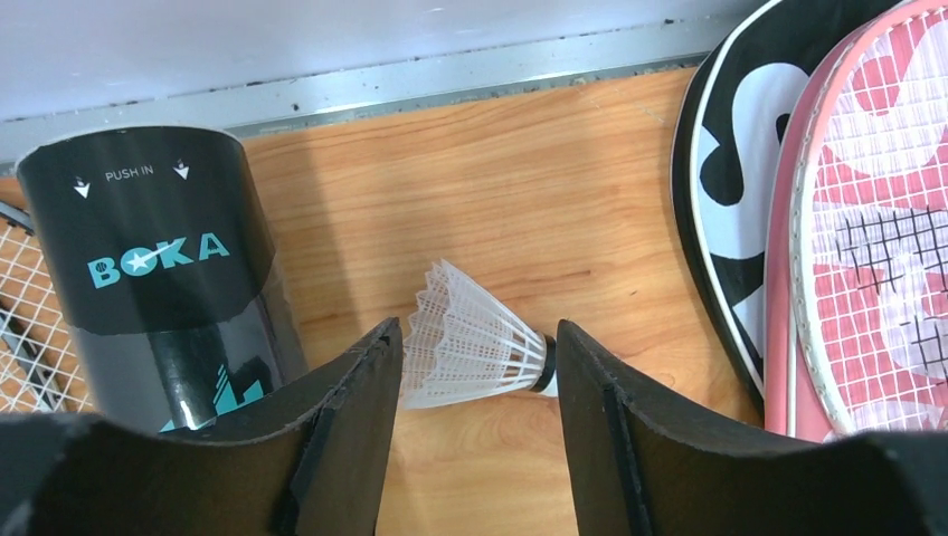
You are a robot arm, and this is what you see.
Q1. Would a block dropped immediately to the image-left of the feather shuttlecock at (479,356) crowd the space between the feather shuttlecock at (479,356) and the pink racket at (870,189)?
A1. no

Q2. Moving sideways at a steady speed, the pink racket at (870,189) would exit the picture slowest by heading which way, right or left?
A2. left

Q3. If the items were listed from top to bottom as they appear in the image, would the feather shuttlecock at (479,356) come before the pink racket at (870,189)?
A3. no

